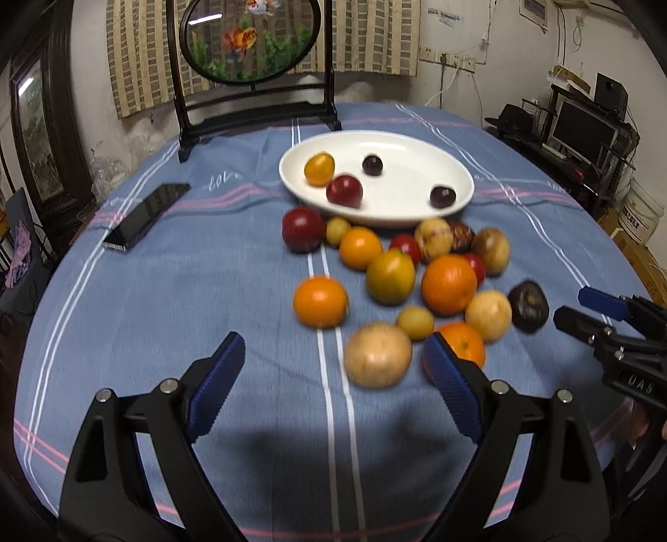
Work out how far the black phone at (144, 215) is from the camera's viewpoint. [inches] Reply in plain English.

From where the picture was taken, the black phone at (144, 215) is about 11.2 inches away.

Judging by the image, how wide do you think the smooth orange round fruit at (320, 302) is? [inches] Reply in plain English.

Edge to edge, the smooth orange round fruit at (320, 302) spans 1.5 inches.

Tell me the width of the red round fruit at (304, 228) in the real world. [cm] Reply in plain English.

From the image, the width of the red round fruit at (304, 228) is estimated at 3.9 centimeters.

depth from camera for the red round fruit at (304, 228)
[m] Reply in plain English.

Relative to the camera, the red round fruit at (304, 228) sits at a depth of 0.223 meters.

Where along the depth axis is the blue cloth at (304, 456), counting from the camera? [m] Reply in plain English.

The distance from the camera to the blue cloth at (304, 456) is 0.119 meters.

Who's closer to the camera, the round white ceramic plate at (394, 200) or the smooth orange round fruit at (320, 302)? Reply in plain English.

When the round white ceramic plate at (394, 200) and the smooth orange round fruit at (320, 302) are compared by distance to the camera, the closer is the smooth orange round fruit.

